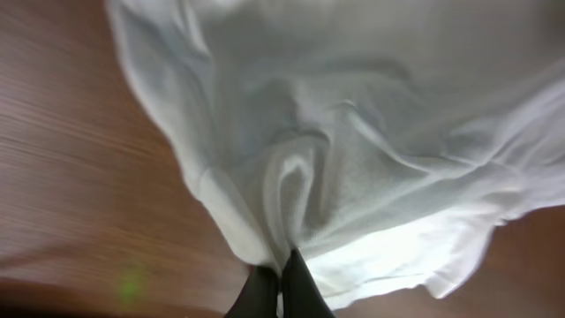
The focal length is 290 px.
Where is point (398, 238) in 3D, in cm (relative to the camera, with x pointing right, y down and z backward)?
(7.4, 5.1, -18.5)

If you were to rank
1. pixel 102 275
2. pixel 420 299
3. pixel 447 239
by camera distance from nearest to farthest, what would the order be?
pixel 102 275, pixel 447 239, pixel 420 299

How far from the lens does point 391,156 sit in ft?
0.522

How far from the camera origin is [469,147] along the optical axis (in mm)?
166

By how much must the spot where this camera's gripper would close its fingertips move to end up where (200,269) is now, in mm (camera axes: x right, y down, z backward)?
(-51, 36, -85)

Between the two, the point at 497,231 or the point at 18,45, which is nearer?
the point at 18,45

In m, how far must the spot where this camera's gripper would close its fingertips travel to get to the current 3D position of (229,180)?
0.064

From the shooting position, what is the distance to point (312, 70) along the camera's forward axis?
0.135m

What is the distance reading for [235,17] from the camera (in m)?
0.119

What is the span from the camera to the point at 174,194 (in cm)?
15.2

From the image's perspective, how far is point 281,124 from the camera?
0.471ft

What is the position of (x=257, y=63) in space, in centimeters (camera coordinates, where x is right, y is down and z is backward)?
(-1.2, -4.4, -13.0)

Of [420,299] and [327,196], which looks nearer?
[327,196]

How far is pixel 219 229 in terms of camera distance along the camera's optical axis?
167 millimetres

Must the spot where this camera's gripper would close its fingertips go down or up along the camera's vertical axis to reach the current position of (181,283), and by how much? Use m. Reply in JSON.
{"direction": "down", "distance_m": 0.045}

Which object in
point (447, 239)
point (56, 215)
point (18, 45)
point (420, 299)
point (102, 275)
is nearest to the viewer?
point (18, 45)

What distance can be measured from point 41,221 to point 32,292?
0.057 metres

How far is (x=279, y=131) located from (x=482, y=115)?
11.5 centimetres

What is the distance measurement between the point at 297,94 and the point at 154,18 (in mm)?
68

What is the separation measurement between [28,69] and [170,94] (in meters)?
0.055

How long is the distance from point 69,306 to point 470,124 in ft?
0.870

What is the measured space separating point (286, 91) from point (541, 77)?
139 millimetres

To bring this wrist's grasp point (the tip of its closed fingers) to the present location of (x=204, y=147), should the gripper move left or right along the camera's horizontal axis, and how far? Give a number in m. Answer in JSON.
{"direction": "left", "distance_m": 0.038}

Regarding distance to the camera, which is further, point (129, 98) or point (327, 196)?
point (327, 196)

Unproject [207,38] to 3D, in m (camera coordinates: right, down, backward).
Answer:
(-0.032, -0.052, -0.121)

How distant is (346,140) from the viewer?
15.2cm

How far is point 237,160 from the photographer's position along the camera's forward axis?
148mm
